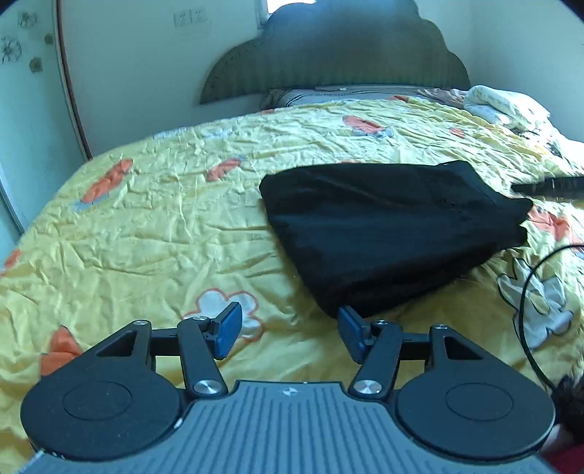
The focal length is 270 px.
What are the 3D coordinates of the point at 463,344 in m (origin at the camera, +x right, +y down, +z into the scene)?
(0.061, 0.035, 0.076)

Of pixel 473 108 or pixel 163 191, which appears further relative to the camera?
pixel 473 108

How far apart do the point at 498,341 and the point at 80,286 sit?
389 millimetres

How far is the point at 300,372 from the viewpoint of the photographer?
0.513 ft

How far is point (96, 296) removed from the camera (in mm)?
216

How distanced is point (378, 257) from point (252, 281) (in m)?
0.104

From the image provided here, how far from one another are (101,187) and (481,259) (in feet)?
1.922

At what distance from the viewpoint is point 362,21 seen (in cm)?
115.8

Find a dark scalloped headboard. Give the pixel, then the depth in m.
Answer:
(339, 58), 1.291 m

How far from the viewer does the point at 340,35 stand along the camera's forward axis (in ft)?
3.921

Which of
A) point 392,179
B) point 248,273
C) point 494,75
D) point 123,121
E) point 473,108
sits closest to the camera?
point 248,273

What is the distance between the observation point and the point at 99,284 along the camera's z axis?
23.0cm

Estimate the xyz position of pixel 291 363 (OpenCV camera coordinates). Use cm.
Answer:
(0.2, 7.6, 16.2)

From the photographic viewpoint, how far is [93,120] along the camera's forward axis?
1.093 metres

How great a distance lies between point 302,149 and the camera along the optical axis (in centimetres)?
45.9

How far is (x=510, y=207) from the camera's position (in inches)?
9.03

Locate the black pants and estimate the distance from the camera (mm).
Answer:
(387,230), 229 mm

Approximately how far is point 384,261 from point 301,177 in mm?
162

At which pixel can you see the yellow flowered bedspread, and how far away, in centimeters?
(164, 219), 31.2 centimeters

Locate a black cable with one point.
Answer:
[521,318]

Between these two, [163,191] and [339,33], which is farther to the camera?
[339,33]
